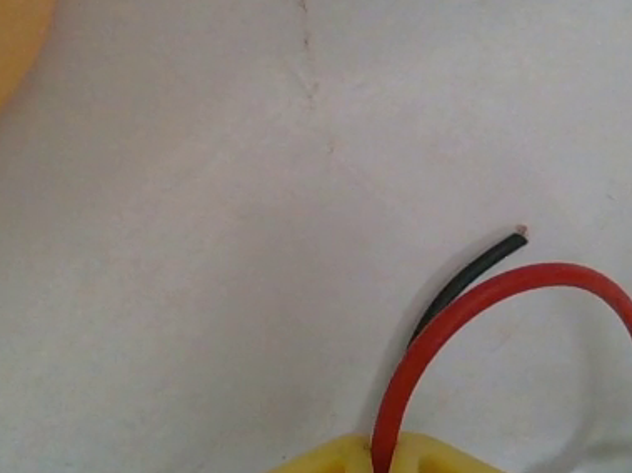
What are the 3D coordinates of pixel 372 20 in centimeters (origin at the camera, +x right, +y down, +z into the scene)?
(1.1, -4.3, 12.9)

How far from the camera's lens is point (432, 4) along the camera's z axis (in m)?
0.129

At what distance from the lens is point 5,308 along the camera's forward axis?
128 millimetres

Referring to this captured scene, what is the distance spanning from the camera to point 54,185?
12.8cm

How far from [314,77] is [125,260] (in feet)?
0.166

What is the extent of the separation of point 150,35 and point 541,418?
10.8 cm

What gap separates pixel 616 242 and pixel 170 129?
92mm

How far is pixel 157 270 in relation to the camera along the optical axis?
0.129 metres

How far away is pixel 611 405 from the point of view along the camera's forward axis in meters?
0.131

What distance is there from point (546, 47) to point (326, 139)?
4.9cm

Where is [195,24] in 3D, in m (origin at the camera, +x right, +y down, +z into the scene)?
(-0.023, -0.041, 0.128)

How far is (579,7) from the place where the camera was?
0.130 meters

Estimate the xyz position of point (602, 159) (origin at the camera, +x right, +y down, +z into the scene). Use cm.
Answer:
(5.9, -1.6, 13.0)

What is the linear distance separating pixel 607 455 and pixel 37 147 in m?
0.129

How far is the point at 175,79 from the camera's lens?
0.128 metres

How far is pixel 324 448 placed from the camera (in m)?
0.087

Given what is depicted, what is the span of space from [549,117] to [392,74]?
3.3 centimetres

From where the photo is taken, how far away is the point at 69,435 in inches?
5.07
